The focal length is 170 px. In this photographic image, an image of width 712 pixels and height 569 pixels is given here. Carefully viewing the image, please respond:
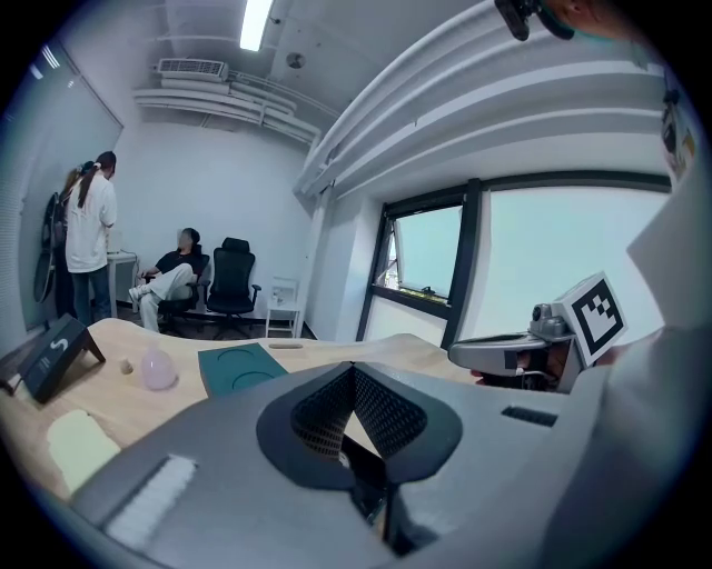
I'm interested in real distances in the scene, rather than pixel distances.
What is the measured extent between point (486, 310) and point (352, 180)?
1.775 meters

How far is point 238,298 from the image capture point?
1800 mm

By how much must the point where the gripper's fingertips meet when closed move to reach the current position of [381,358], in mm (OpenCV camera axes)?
(92, 234, 475)

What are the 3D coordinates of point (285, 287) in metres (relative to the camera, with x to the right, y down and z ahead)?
(-0.970, 0.086, 2.269)

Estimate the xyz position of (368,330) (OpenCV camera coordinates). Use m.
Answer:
(0.157, 0.531, 1.748)

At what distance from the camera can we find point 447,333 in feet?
3.153

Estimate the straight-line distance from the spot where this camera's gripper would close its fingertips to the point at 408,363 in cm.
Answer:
55.6

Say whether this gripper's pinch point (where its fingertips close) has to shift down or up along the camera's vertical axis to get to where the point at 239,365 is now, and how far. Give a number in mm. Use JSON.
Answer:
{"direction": "down", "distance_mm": 119}

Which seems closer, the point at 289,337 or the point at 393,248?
the point at 393,248

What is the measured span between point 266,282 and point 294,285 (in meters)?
0.397

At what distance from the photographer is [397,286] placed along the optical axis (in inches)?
73.49

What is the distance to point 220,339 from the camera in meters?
1.509

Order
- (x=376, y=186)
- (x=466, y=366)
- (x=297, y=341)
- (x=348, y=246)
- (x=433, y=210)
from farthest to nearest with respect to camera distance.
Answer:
(x=348, y=246) → (x=376, y=186) → (x=433, y=210) → (x=297, y=341) → (x=466, y=366)

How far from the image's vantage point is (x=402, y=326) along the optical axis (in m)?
1.395

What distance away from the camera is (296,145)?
2073 millimetres

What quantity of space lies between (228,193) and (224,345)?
7.405 feet

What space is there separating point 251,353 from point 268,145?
9.265ft

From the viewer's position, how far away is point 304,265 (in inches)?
84.72

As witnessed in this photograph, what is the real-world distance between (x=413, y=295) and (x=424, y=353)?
2.226 feet

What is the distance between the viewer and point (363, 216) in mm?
1585

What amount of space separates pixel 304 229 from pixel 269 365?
2351 mm

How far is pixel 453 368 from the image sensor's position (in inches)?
21.86

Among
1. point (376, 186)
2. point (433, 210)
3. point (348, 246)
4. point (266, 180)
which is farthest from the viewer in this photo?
point (266, 180)

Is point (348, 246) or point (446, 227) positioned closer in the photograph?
point (446, 227)

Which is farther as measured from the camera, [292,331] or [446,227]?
[292,331]

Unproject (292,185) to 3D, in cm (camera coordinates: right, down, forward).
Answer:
(-90.7, -141.1, 217.7)

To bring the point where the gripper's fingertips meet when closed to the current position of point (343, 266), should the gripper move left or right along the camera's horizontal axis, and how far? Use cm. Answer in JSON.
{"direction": "left", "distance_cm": 12.1}
